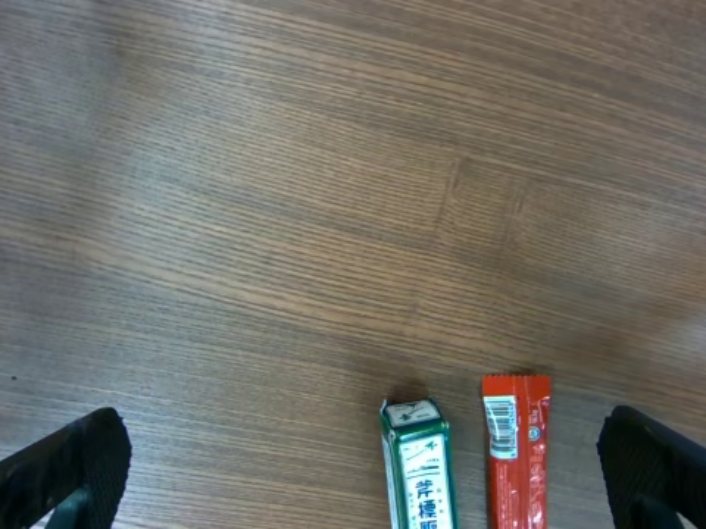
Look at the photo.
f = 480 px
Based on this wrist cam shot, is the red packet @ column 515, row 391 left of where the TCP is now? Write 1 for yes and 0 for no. 0
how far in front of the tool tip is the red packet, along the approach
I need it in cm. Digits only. 12
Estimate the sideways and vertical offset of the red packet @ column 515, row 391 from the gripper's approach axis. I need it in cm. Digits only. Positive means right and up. (8, -10)
